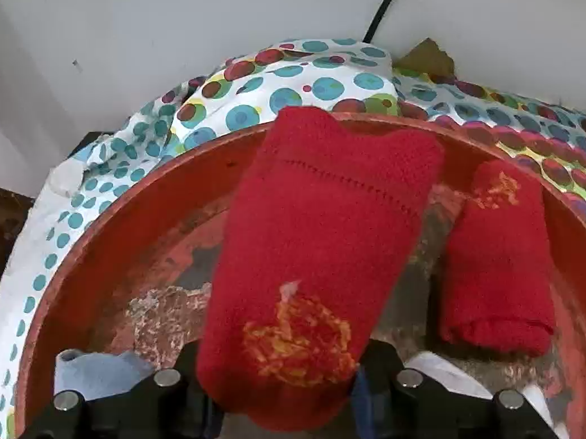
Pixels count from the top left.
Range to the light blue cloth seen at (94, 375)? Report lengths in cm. 11.6cm from the camera.
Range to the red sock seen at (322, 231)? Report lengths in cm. 8.2cm from the camera.
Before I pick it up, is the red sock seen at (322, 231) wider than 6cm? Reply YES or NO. NO
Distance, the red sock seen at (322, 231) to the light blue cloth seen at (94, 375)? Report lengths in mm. That's roughly 113mm.
